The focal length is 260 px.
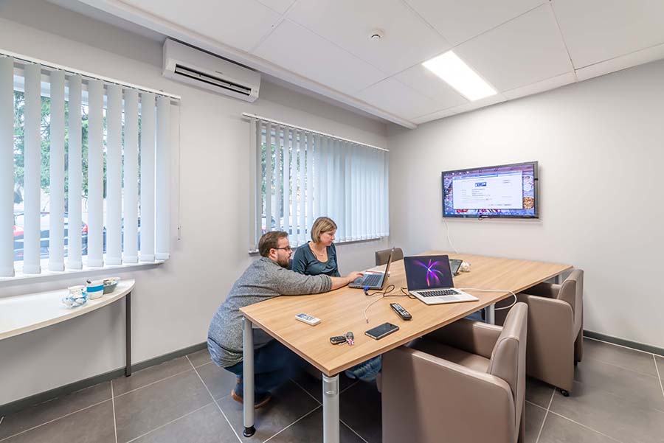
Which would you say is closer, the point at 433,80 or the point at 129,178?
the point at 129,178

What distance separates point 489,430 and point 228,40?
9.51ft

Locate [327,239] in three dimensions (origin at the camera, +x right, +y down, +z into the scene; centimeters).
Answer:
(-4, 16, 242)

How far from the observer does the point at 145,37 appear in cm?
228

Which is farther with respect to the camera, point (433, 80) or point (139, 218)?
point (433, 80)

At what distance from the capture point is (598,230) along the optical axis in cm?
270

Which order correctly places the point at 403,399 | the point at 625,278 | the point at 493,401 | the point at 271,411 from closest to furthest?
the point at 493,401
the point at 403,399
the point at 271,411
the point at 625,278

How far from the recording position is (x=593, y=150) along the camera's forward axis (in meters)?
2.72

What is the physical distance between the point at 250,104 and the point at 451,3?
2038mm

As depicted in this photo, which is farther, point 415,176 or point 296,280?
point 415,176

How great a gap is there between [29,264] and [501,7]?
364cm

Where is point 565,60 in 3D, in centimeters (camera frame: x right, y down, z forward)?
(210, -145, 236)

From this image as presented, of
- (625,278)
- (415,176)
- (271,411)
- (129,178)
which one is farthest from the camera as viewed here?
(415,176)

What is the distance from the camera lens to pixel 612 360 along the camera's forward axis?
235 centimetres

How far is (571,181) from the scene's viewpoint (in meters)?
2.86

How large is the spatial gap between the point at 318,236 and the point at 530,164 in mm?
2666

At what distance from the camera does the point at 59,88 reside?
6.17 ft

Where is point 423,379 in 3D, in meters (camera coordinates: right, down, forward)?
(0.41, 0.71, 1.18)

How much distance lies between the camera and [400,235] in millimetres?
4434

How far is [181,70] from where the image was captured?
2297 mm

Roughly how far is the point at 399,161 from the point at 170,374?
4.05m

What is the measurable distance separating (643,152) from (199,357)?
15.1ft

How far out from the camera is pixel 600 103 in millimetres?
2670
